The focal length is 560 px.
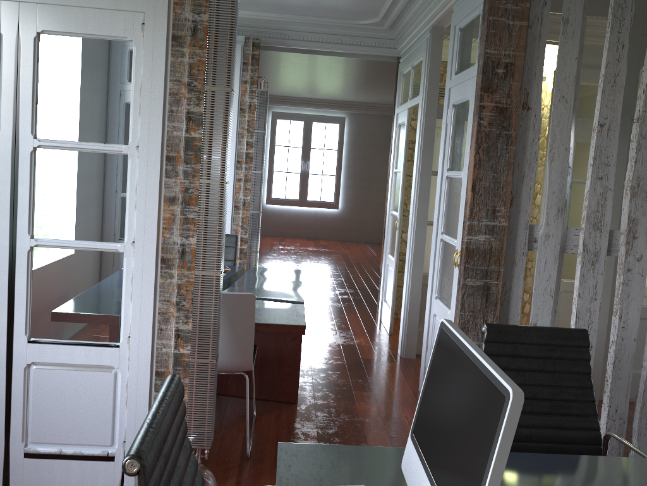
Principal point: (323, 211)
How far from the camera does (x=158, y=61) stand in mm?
2390

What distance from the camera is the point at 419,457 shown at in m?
1.36

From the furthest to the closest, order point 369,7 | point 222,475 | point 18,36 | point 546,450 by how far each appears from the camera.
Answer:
point 369,7, point 222,475, point 18,36, point 546,450

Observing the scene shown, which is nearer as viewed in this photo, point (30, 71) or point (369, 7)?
point (30, 71)

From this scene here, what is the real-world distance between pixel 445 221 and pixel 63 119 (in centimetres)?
245

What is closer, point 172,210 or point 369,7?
point 172,210

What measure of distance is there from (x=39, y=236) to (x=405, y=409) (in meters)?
2.54

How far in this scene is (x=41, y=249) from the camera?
2456 millimetres

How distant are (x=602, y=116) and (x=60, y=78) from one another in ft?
7.74

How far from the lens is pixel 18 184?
7.91ft

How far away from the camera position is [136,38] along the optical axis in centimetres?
239

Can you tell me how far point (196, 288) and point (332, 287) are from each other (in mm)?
5057

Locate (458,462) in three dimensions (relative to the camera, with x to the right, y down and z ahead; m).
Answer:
(0.27, 0.51, 1.14)

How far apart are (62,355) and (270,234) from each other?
31.9 feet

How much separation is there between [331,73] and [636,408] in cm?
675

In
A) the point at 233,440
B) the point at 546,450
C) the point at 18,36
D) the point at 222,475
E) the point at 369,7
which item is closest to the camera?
the point at 546,450

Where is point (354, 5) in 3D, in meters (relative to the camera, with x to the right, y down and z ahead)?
(0.27, -1.80, 4.88)

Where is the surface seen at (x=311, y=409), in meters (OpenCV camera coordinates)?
(-0.08, 1.29, 3.67)

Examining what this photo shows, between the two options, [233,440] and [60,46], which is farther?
[233,440]

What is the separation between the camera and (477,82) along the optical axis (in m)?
2.41

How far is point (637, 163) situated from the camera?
97.7 inches

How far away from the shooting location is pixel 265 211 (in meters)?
12.1

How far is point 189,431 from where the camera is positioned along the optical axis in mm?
2496
